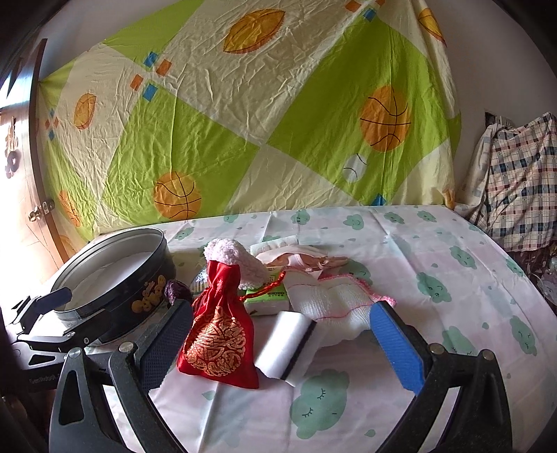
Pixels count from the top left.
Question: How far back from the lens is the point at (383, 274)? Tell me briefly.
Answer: The camera sees the point at (383, 274) at a depth of 10.9 inches.

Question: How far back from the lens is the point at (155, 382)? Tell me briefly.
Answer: The camera sees the point at (155, 382) at a depth of 2.4 inches.

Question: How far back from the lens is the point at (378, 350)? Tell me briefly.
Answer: The camera sees the point at (378, 350) at a depth of 6.9 inches.

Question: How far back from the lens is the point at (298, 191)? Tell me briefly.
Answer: The camera sees the point at (298, 191) at a depth of 20.4 inches.

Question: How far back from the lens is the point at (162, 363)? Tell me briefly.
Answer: The camera sees the point at (162, 363) at a depth of 2.8 inches.

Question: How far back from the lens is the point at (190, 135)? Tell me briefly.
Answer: The camera sees the point at (190, 135) at a depth of 16.8 inches.

